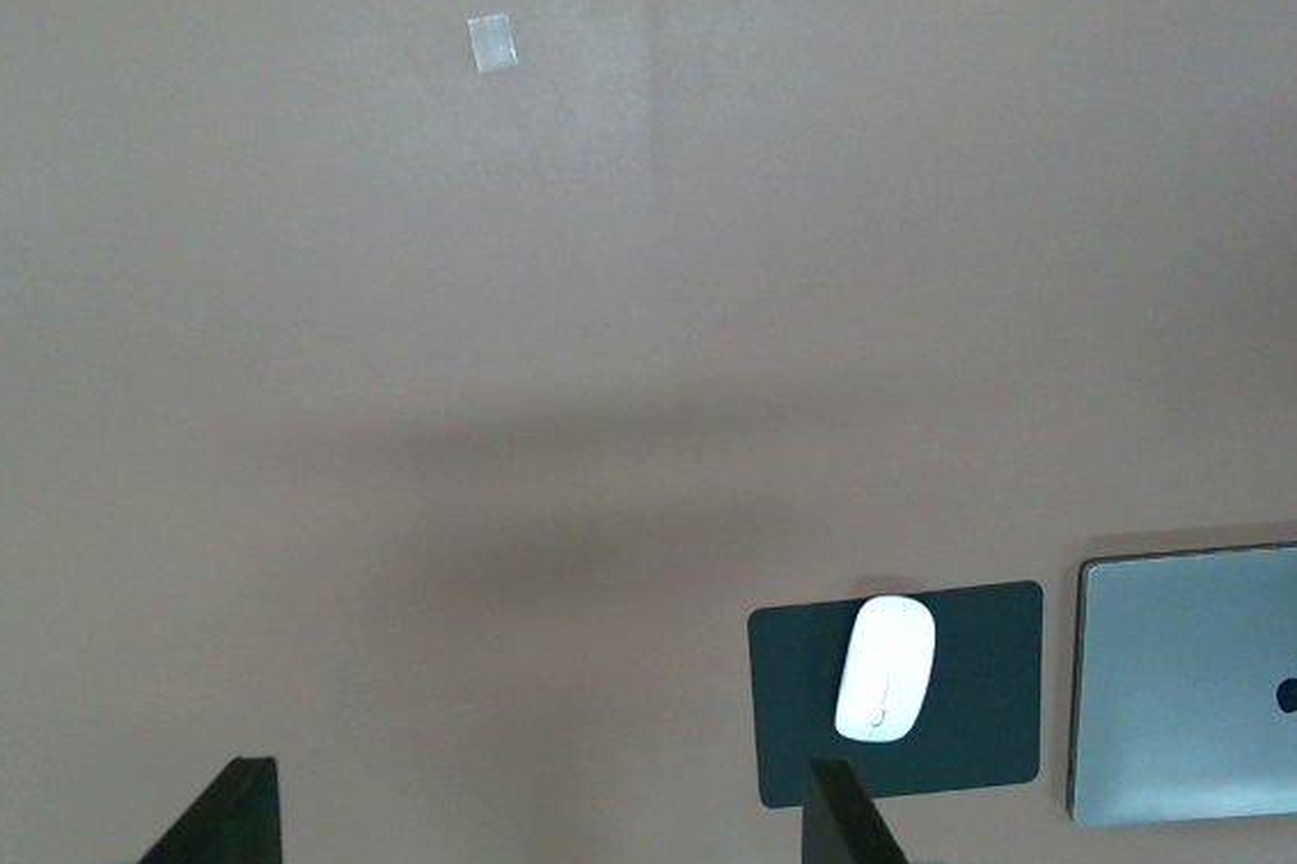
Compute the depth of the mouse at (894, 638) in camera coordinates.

Approximately 24.1 inches

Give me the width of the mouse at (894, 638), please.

Approximately 2.4 inches

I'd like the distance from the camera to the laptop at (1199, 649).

Approximately 24.6 inches

